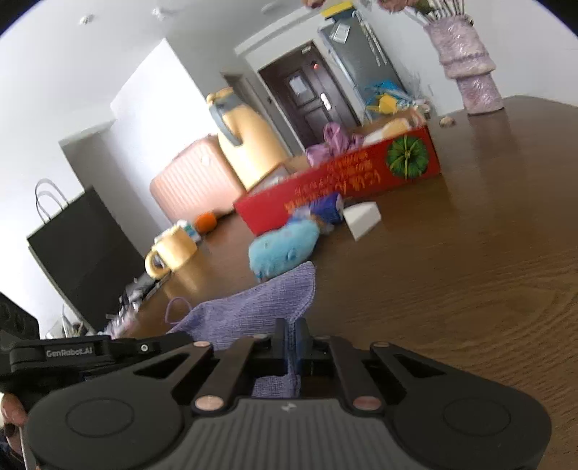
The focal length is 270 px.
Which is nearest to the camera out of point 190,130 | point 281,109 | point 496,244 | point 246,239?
point 496,244

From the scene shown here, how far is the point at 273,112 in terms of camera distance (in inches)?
164.37

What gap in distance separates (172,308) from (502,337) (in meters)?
0.437

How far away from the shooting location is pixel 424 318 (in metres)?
0.155

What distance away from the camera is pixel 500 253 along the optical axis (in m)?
0.153

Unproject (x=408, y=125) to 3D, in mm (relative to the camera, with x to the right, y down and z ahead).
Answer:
(209, -235, 398)

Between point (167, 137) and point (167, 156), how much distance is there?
0.255 metres

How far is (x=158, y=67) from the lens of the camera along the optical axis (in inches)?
91.41

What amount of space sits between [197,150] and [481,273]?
727 mm

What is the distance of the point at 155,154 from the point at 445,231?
3.670m

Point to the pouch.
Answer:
(253,311)

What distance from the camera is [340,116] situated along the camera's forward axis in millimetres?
4219

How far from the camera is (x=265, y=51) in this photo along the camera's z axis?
3.747 m

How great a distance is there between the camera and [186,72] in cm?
234.3

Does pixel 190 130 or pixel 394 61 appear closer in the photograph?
pixel 394 61

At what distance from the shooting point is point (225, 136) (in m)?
0.568

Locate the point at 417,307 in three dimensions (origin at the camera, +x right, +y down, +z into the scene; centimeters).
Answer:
(8.7, 3.3, 16.7)

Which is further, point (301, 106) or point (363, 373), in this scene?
point (301, 106)
